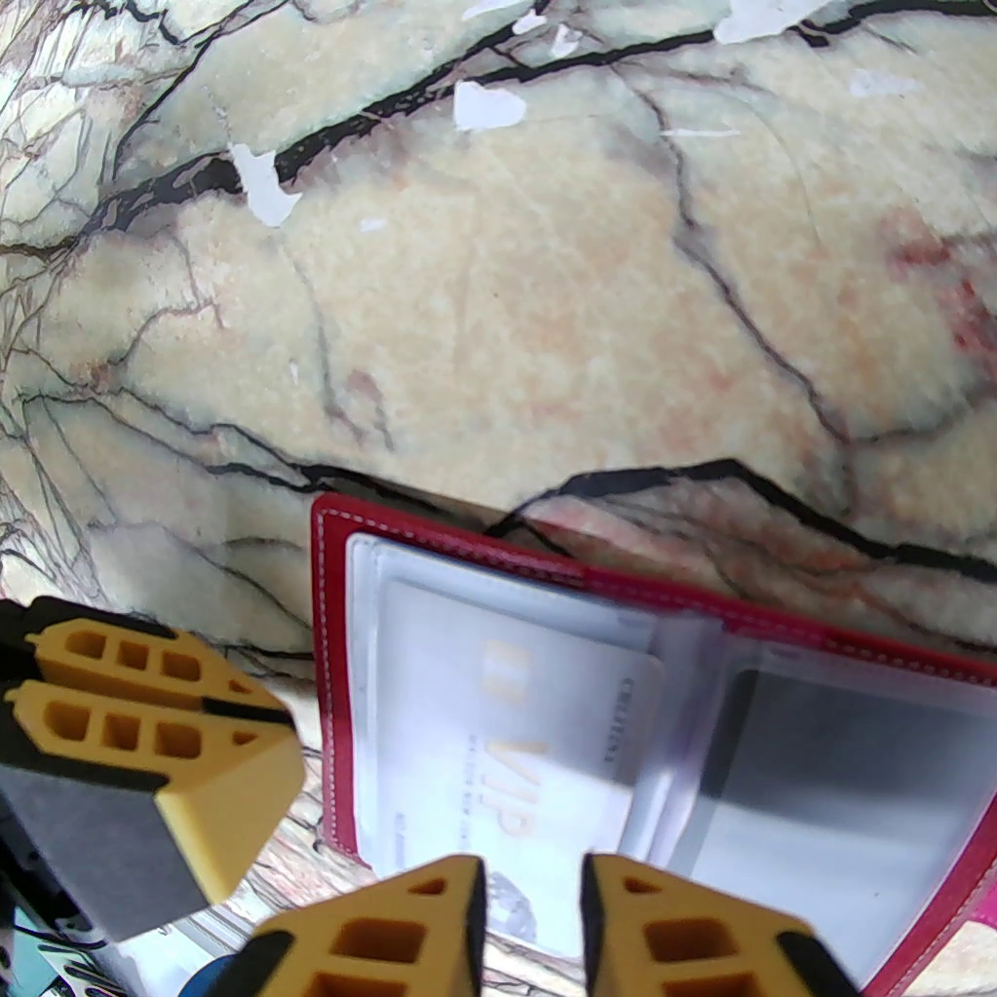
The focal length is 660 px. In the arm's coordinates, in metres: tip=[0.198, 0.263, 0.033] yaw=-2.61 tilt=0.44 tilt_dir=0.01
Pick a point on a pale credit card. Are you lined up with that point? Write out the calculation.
Pale credit card: at (516, 729)
Going straight down, the gripper lands at: (601, 747)
Error right in the picture ≈ -0.017 m
Error up in the picture ≈ -0.001 m
Picture right, in the arm's axes = (cos(yaw), sin(yaw)) = (cos(-2.61), sin(-2.61)) = (-0.862, -0.507)
Picture up, in the arm's axes = (-sin(yaw), cos(yaw)) = (0.507, -0.862)
Move = error right × picture right + error up × picture up = -0.017 × (-0.862, -0.507) + (-0.001) × (0.507, -0.862) = (0.014, 0.009) m
Goal = tip + move = (0.198, 0.263) + (0.014, 0.009) = (0.212, 0.272) m
Length of the move = √(0.014² + 0.009²) = 0.017 m
Lined up (within 0.02 m)? 0.017 < 0.02, so yes
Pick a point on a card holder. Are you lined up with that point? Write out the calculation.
Card holder: at (858, 785)
Going straight down, the gripper lands at: (601, 747)
Error right in the picture ≈ 0.047 m
Error up in the picture ≈ -0.001 m
Picture right, in the arm's axes = (cos(yaw), sin(yaw)) = (cos(-2.61), sin(-2.61)) = (-0.862, -0.507)
Picture up, in the arm's axes = (-sin(yaw), cos(yaw)) = (0.507, -0.862)
Move = error right × picture right + error up × picture up = 0.047 × (-0.862, -0.507) + (-0.001) × (0.507, -0.862) = (-0.041, -0.023) m
Goal = tip + move = (0.198, 0.263) + (-0.041, -0.023) = (0.157, 0.240) m
Length of the move = √((-0.041)² + (-0.023)²) = 0.047 m
Lined up (within 0.02 m)? 0.047 ≥ 0.02, so no
